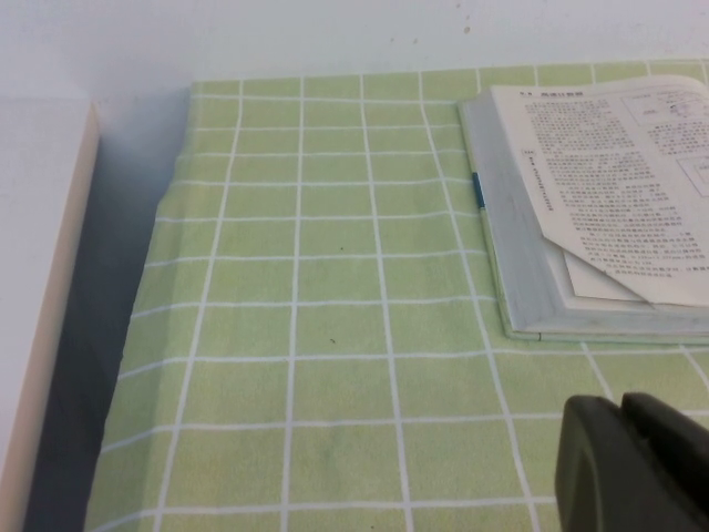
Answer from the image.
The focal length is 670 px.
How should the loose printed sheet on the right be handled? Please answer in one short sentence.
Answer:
It should be lifted gently by its edge so that it does not crease or tear.
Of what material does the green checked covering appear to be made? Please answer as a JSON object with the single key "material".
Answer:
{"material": "fabric"}
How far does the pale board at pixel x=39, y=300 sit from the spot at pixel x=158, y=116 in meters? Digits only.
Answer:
0.252
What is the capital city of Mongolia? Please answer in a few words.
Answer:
Ulaanbaatar
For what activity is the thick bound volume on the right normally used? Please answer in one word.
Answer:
Reading
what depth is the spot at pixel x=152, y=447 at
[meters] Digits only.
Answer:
0.301
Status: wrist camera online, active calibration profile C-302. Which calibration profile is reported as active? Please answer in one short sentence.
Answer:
The active calibration profile is C-302.
